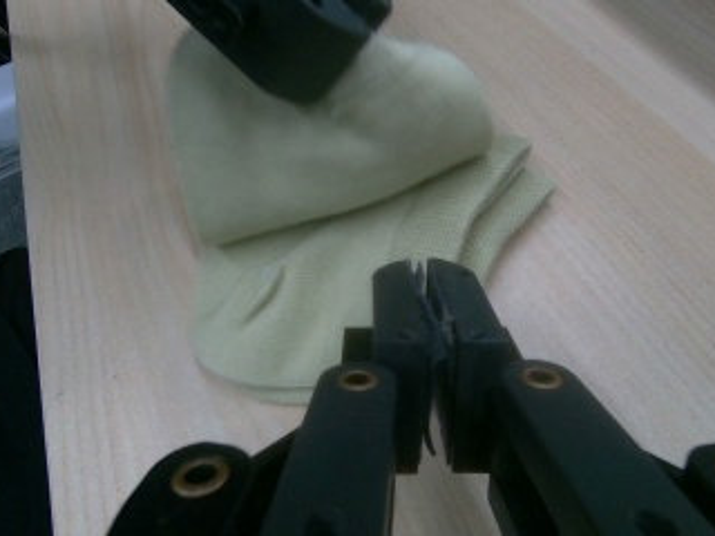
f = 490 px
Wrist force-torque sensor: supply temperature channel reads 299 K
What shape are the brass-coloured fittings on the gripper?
Round, like rings
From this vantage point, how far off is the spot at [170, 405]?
About 12.7 centimeters
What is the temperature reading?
299 K
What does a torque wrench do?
It tightens a bolt or nut to a chosen torque.
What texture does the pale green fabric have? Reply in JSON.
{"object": "pale green fabric", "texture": "knitted, with ribbed parts"}
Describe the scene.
A folded piece of pale green knitted fabric lies on a light wood-grain surface. Black gripper fingers reach in from the bottom of the view, and another dark mechanical part hangs over the fabric at the top.
